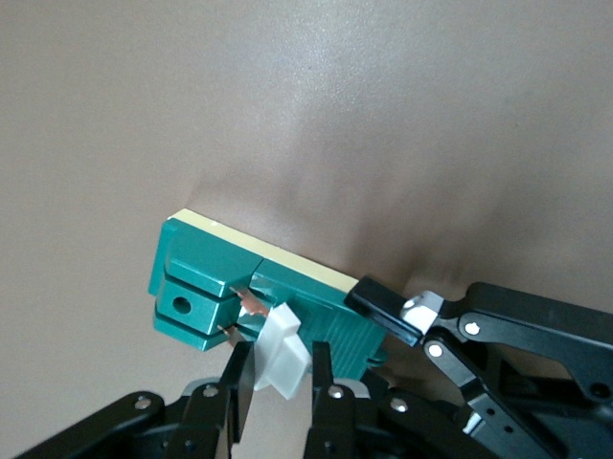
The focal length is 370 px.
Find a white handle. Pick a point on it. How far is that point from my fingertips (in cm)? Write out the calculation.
Where the fingertips would meet: at (284, 365), depth ≈ 16.4 cm
White handle: at (280, 349), depth ≈ 15.7 cm
Ahead = object depth − fingertip depth = 15.7 − 16.4 = -0.7 cm
Right of the fingertips ≈ -0.1 cm
Down from the fingertips ≈ -0.9 cm
Distance = √(ahead² + right² + down²) = √((-0.7)² + (-0.1)² + (-0.9)²) = 1.1 cm
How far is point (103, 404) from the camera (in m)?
0.250
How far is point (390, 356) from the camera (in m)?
0.205
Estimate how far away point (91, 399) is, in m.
0.250
